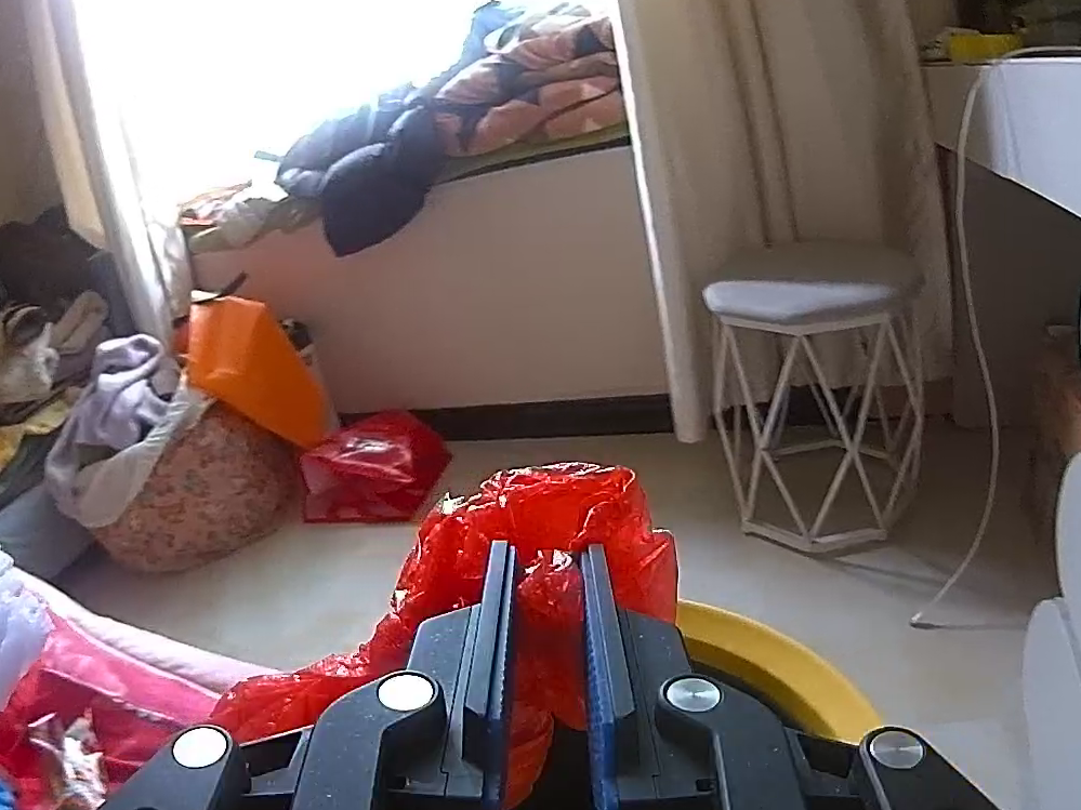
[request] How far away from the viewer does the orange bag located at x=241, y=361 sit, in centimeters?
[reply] 139.0 cm or so.
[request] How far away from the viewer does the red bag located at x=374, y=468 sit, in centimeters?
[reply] 142.8 cm or so.
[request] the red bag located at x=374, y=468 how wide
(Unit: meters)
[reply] About 0.345 m across.
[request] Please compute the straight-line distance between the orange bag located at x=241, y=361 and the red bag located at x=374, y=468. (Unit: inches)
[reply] Straight line: 15.5 in.
